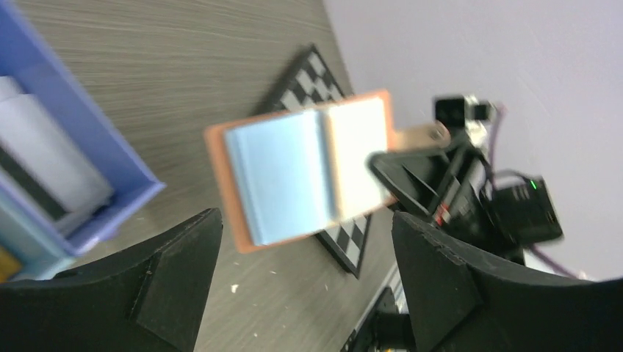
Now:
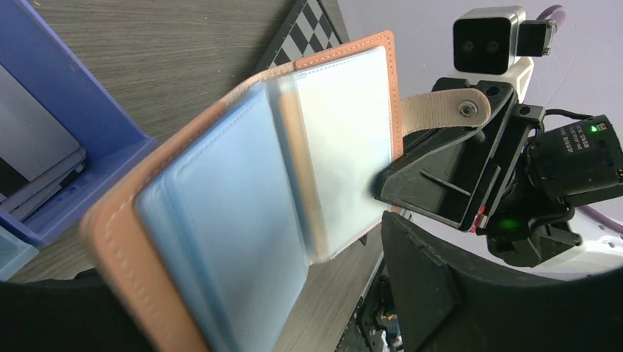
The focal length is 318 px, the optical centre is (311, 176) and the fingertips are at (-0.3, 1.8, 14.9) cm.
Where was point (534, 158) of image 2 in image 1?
[491, 202]
